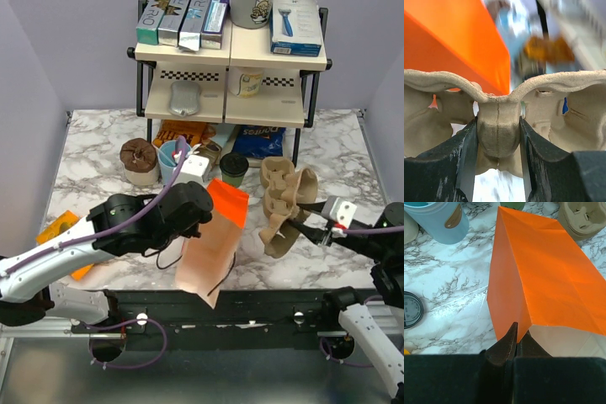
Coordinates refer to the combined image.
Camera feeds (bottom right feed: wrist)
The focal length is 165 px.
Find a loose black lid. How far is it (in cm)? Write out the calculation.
Pixel: (406, 309)
Opposite edges: (407, 291), (407, 328)
Apparent size = 328 - 291 = 37 px
Real size ≈ 8.9 cm
Distance = focal length · real size / apparent size = 165 · 8.9 / 37 = 39.7 cm
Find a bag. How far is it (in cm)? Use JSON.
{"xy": [559, 286], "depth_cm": 16.8}
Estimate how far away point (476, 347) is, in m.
0.43
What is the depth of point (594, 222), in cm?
42.1
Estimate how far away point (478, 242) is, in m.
0.44
